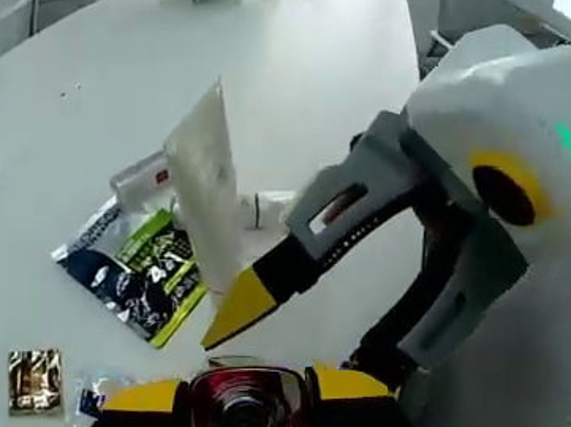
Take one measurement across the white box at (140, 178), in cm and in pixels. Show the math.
Real size ≈ 4.4 cm
Edges: (132, 164), (152, 198)
Size in the image = √((152 − 132)² + (198 − 164)²) = 39 px
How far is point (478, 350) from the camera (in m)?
0.228
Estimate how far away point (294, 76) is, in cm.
52.5
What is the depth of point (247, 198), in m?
0.317
